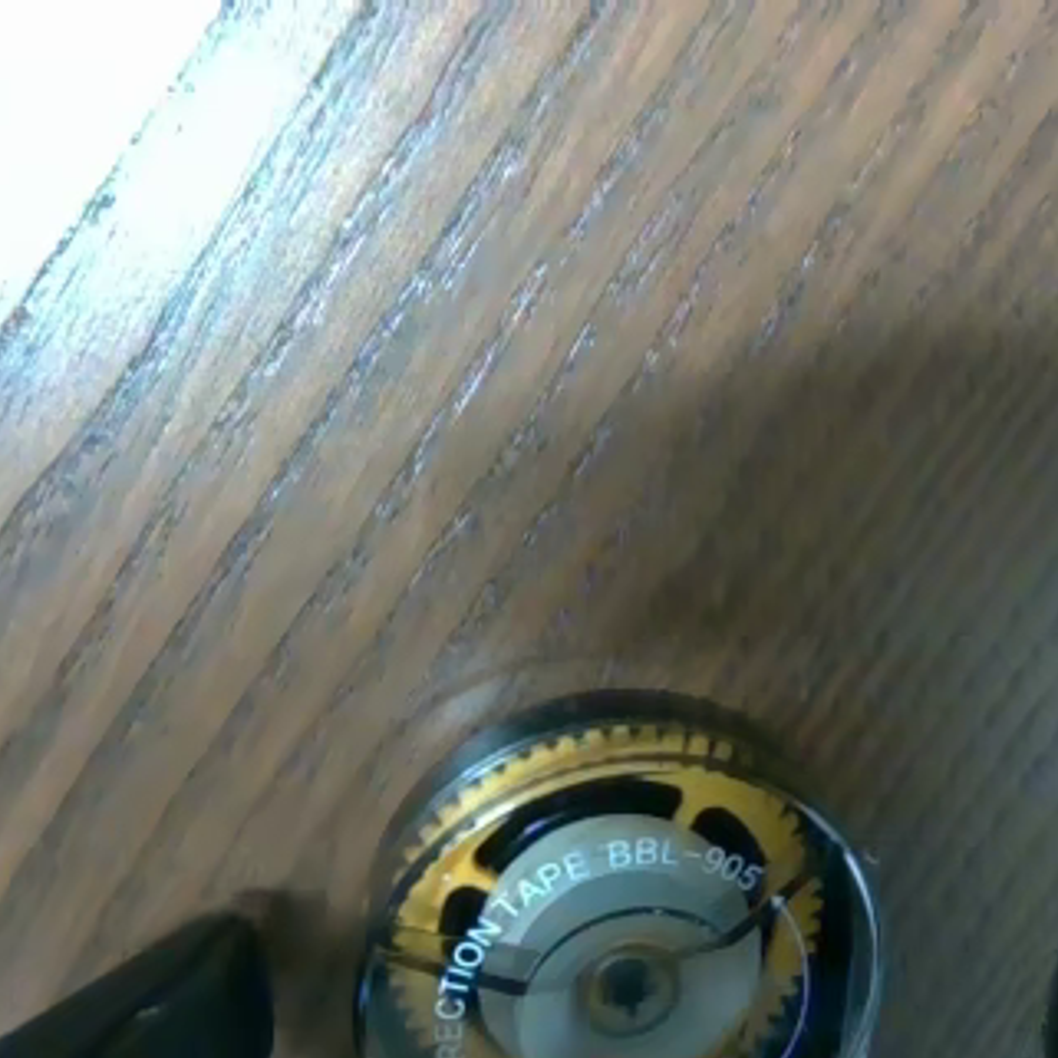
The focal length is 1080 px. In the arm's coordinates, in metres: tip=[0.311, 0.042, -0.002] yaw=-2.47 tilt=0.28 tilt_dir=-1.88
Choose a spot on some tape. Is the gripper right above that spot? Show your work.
Tape: pixel (614, 940)
Going straight down, the gripper lands at: (632, 954)
Gap right in the image ≈ -0.002 m
Gap up in the image ≈ 0.001 m
Image right, in the arm's axes = (cos(yaw), sin(yaw)) = (cos(-2.47), sin(-2.47)) = (-0.783, -0.622)
Image up, in the arm's axes = (-sin(yaw), cos(yaw)) = (0.622, -0.783)
Move = gap right · image right + gap up · image up = -0.002 · (-0.783, -0.622) + 0.001 · (0.622, -0.783) = (0.002, 0.000) m
Goal = tip + move = (0.311, 0.042) + (0.002, 0.000) = (0.313, 0.042) m
Distance to move = √(0.002² + 0.000²) = 0.002 m
Lined up (within 0.02 m)? 0.002 < 0.02, so yes
